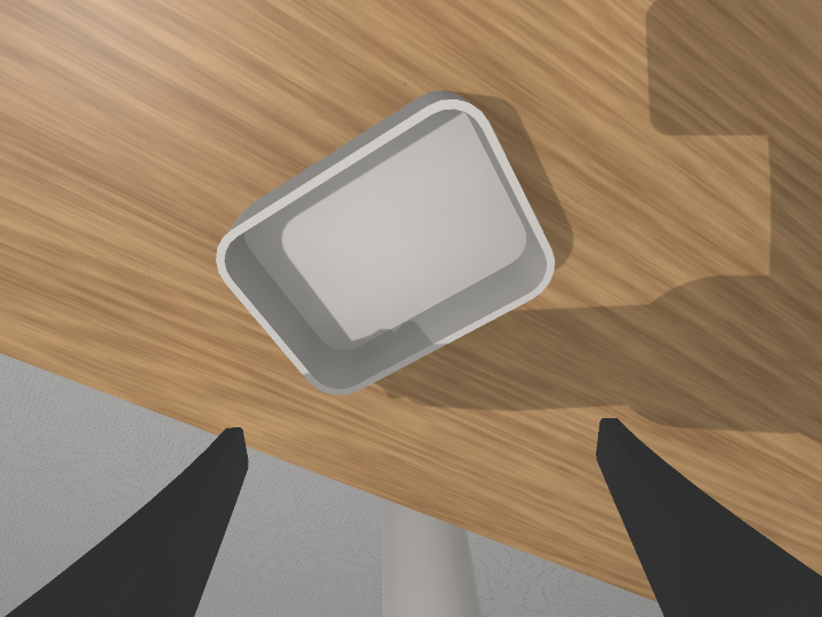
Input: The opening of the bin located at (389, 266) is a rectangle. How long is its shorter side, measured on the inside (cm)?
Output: 5.9
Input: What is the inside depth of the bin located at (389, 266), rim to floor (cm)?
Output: 2.4
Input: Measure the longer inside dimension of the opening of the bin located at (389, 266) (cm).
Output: 8.1
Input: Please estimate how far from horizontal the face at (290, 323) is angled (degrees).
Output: 90
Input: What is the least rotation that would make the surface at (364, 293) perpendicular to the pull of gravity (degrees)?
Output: 0
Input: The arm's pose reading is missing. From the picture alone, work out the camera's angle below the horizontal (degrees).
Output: 63
